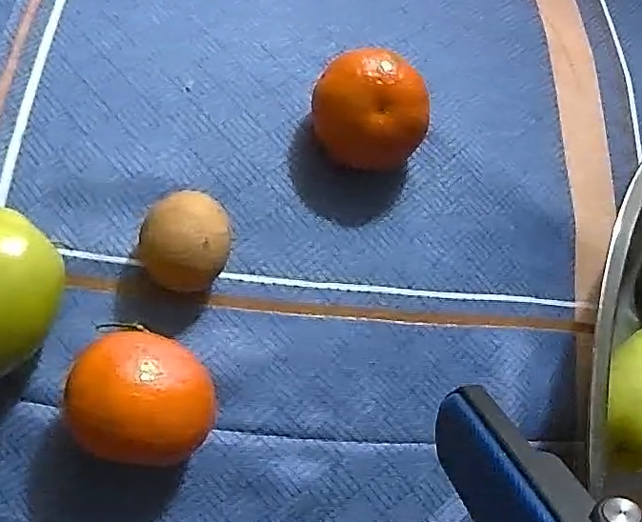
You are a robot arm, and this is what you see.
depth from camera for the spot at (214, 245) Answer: Approximately 15.0 cm.
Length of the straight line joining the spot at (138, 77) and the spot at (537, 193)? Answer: Approximately 14.4 cm.
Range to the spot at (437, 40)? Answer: Approximately 21.0 cm.
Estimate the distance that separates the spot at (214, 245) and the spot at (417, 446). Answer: Approximately 8.4 cm.
